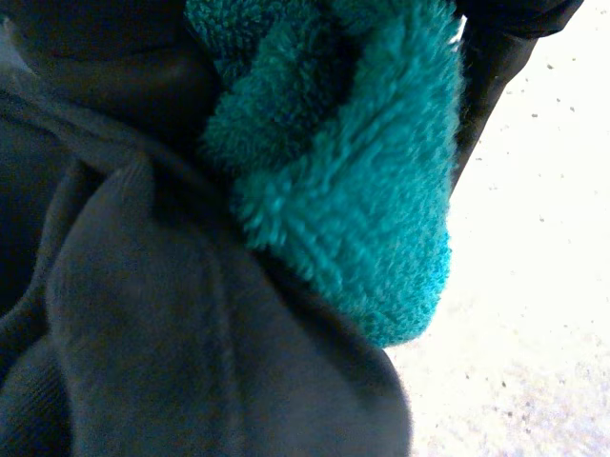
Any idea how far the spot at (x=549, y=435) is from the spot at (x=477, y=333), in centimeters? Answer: 16.2 centimeters
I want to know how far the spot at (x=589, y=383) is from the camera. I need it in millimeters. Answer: 495 millimeters
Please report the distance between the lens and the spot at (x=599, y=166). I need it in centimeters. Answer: 51.0 centimeters
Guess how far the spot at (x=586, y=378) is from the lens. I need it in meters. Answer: 0.496 meters
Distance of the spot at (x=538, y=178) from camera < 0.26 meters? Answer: no
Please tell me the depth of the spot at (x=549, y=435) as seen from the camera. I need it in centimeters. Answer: 49.3 centimeters
